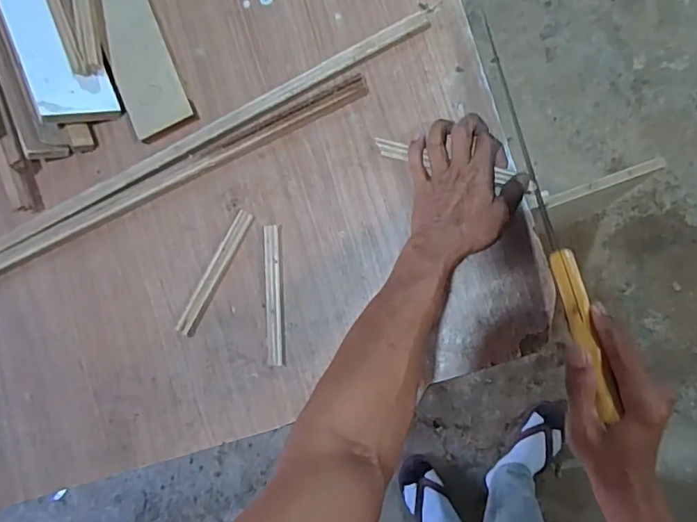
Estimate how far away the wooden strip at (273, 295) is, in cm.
58.5
